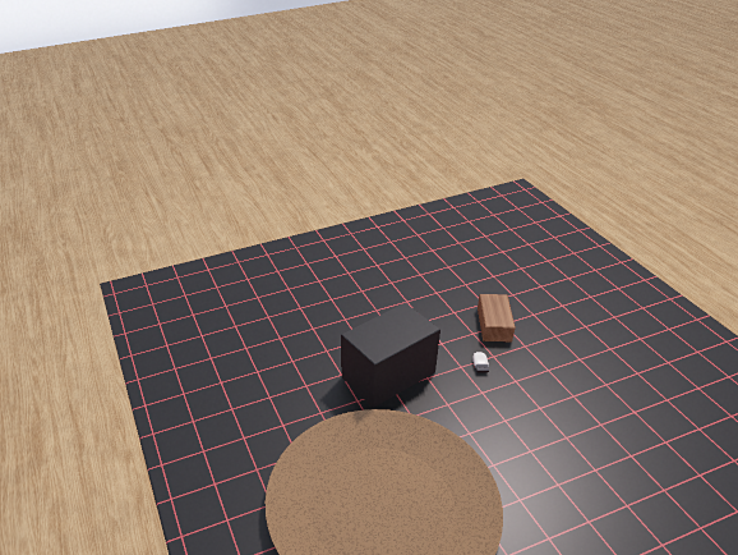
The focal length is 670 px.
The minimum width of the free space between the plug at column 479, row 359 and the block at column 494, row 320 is 3 centimeters.
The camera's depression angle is 37°.
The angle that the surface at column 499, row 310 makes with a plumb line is 90°.
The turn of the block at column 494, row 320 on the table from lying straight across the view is 89°.
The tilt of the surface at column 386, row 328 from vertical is 90°.
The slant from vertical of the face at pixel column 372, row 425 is 72°.
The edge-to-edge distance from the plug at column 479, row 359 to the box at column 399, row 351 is 5 centimeters.
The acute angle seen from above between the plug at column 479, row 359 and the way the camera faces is 2°.
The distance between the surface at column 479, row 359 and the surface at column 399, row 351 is 13 centimeters.
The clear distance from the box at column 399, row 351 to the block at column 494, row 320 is 9 centimeters.
